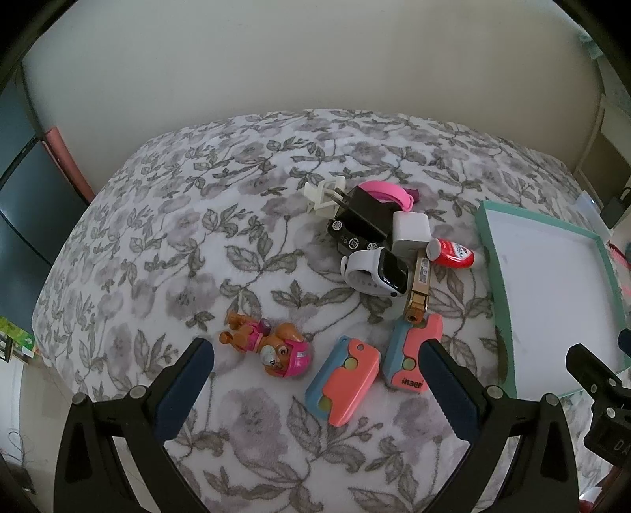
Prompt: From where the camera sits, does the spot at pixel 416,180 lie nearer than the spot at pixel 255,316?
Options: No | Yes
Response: No

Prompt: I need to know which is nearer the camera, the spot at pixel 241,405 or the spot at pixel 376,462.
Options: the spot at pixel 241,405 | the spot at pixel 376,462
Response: the spot at pixel 376,462

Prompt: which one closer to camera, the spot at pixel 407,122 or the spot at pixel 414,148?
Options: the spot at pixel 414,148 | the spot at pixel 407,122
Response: the spot at pixel 414,148

